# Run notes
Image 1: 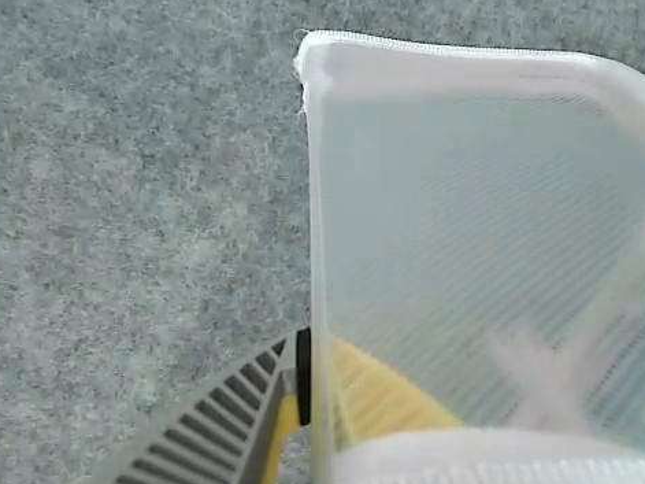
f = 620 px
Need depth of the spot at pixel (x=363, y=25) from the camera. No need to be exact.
204 mm
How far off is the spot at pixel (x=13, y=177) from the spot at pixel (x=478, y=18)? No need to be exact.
158 mm
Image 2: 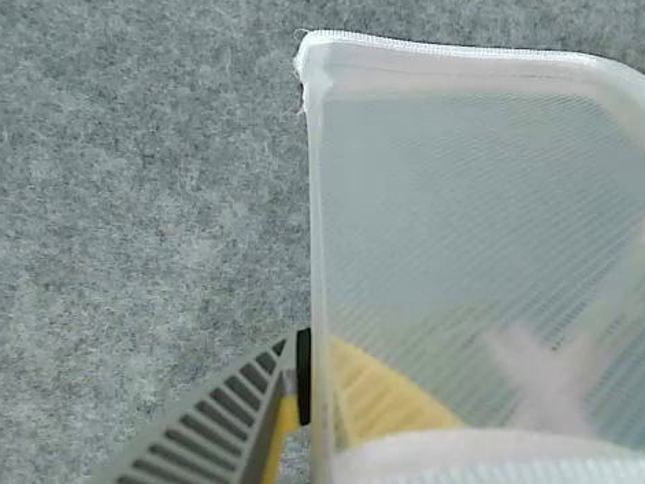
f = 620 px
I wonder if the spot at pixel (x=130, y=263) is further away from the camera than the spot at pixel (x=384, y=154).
yes
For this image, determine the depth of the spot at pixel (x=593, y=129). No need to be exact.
192 mm
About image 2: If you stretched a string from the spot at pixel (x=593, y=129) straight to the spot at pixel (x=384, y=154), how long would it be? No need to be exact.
67 mm
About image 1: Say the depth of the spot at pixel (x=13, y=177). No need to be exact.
197 mm
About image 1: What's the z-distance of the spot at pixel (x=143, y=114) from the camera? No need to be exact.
200 mm
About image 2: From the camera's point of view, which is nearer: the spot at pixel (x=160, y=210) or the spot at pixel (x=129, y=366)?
the spot at pixel (x=129, y=366)
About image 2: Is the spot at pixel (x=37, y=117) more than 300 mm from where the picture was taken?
no
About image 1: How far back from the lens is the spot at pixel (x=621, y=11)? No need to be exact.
212 mm
